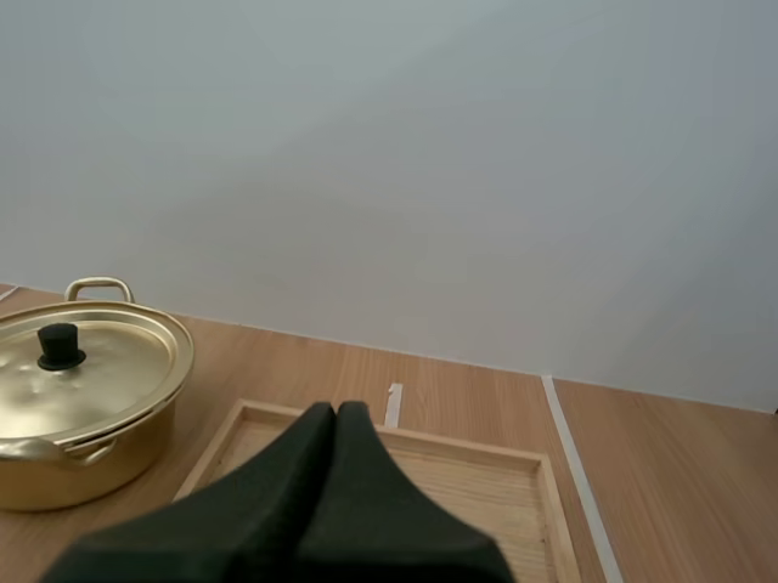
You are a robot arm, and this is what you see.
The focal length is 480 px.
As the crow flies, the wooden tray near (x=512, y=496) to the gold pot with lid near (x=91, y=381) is 311 mm.
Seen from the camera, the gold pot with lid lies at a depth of 314 mm.
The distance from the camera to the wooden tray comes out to 360 mm.
